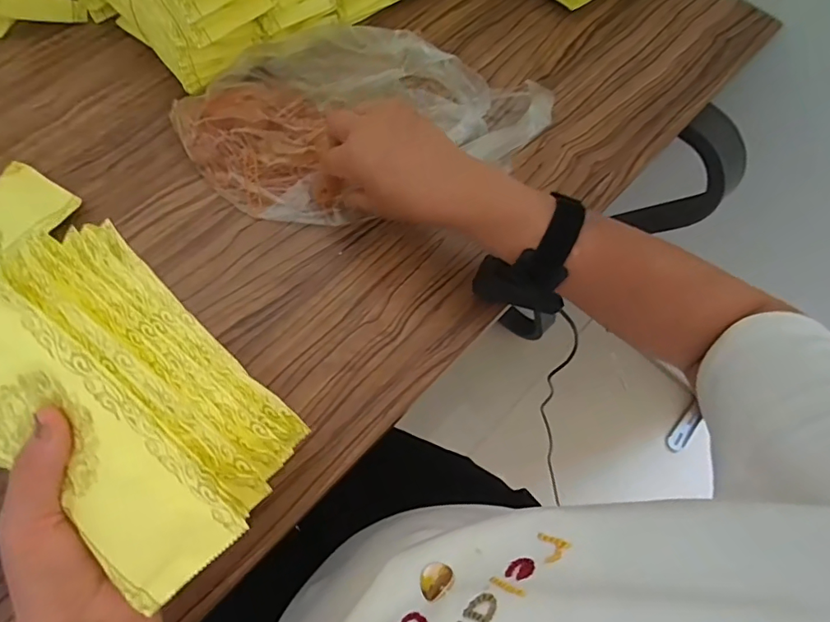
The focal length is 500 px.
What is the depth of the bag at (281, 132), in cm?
46.7
